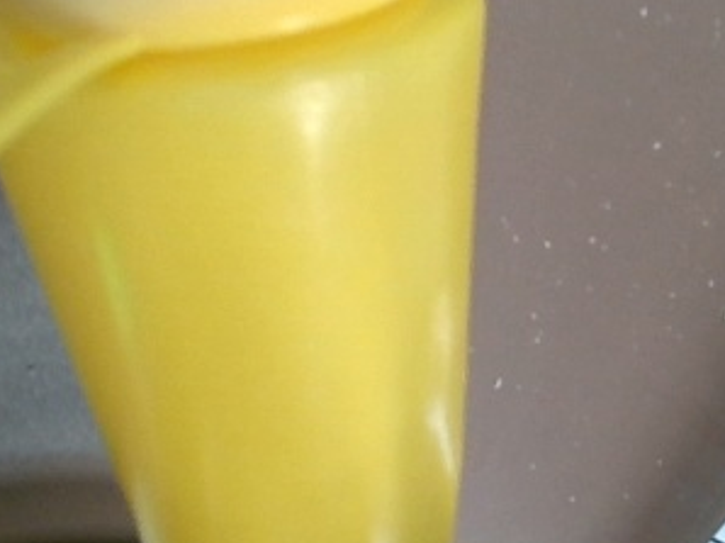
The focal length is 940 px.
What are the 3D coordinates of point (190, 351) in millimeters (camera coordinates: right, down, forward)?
(-14, 6, 76)

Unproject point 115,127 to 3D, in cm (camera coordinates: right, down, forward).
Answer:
(-1.7, -1.0, 6.5)

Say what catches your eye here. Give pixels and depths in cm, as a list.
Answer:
- yellow squeeze bottle (259,334): 7.5 cm

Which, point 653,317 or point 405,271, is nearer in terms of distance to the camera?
point 405,271

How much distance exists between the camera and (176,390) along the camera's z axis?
7.8cm

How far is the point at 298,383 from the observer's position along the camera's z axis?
0.259 feet

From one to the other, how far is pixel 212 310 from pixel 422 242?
18 mm

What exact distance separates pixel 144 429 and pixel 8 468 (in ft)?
0.554

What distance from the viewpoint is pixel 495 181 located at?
10.29 inches

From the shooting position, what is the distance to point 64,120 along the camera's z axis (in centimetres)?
6.6

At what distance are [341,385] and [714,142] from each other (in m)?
0.261

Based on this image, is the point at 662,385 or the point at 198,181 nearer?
the point at 198,181

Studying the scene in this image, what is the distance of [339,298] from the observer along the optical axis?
7.6 centimetres

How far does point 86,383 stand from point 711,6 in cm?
22.9

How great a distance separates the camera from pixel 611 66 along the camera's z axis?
0.255 meters

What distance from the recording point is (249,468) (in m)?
0.083

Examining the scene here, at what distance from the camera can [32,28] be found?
69 mm
